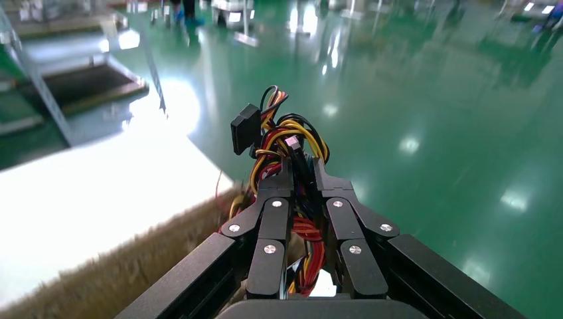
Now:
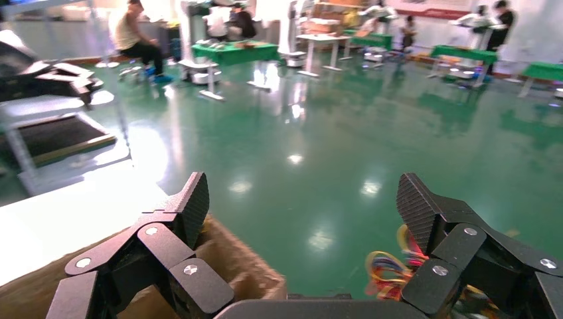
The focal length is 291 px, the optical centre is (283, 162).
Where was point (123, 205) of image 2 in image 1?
[156, 166]
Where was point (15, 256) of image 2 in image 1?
[42, 222]
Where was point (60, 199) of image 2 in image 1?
[88, 156]
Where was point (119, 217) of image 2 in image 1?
[153, 181]
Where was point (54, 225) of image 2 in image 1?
[81, 188]
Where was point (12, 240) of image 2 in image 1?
[39, 203]
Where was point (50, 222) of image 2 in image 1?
[77, 184]
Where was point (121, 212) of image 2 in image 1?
[155, 175]
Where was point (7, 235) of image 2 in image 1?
[34, 197]
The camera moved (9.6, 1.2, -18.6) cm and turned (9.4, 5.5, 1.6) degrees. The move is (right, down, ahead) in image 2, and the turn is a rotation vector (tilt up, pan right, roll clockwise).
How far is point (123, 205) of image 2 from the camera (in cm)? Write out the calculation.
Same point in image 1: (156, 166)
Lens distortion: small
Without the rotation = (156, 166) rotated by (-9.4, -5.5, -1.6) degrees = (119, 220)
Disparity in y = 220 − 205 = 15 px
Pixels from centre = 220 − 162 = 58 px
Depth = (focal length × move down − pixels from centre × move ahead) / disparity = (291 × 1.2 − 58 × (-18.6)) / 15 = (349.2 − (-1078.8)) / 15 = 1428 / 15 = 95.2 cm
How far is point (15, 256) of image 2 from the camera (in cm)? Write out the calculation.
Same point in image 1: (42, 222)
Lens distortion: small
Without the rotation = (42, 222) rotated by (-9.4, -5.5, -1.6) degrees = (-22, 291)
Disparity in x = -22 − 15 = -37 px
Pixels from centre = -22 − 283 = -305 px
Depth = (focal length × move right − pixels from centre × move ahead) / disparity = (291 × 9.6 − (-305) × (-18.6)) / (-37) = (2793.6 − 5673) / (-37) = -2879.4 / (-37) = 77.8 cm
